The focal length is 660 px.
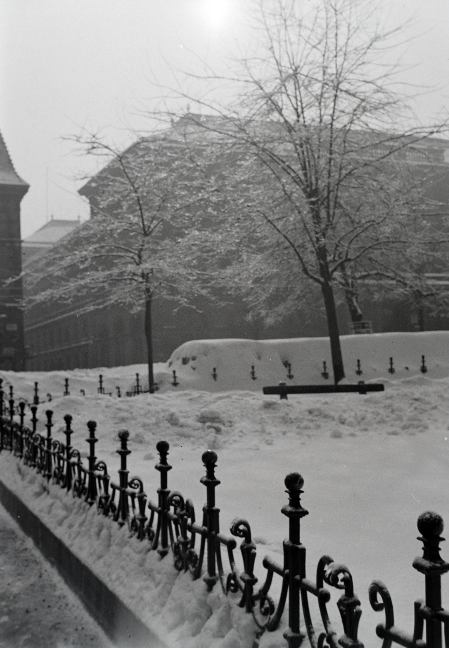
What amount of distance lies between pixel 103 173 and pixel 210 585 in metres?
23.9

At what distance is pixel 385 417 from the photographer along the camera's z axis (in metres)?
10.2

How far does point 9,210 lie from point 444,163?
101 ft

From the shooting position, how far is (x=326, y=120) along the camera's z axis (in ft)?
62.2

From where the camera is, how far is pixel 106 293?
43.5 m

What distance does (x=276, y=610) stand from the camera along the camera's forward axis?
2793mm

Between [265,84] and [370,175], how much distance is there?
3.84 meters

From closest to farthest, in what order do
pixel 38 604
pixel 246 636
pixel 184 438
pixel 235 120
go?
pixel 246 636
pixel 38 604
pixel 184 438
pixel 235 120

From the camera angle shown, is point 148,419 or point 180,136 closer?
point 148,419

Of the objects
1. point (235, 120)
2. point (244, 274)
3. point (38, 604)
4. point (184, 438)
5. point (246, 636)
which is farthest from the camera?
point (244, 274)

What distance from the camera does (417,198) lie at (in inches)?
784

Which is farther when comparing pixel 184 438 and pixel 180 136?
pixel 180 136

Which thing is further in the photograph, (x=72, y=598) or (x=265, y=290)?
(x=265, y=290)

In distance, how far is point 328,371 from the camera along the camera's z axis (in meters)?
20.8

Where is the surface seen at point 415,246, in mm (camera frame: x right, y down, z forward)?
(5811, -2378, 20250)

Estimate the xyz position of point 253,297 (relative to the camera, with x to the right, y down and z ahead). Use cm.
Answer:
(113, -102, 2550)

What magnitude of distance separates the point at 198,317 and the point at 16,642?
35.9 meters

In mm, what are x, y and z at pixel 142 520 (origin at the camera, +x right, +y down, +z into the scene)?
(-533, 1276, 4316)

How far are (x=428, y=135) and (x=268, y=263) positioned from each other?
5879 millimetres

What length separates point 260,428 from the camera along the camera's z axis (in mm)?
10078

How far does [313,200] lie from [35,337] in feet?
169

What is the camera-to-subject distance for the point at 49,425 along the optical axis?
22.5ft

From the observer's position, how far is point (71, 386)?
846 inches
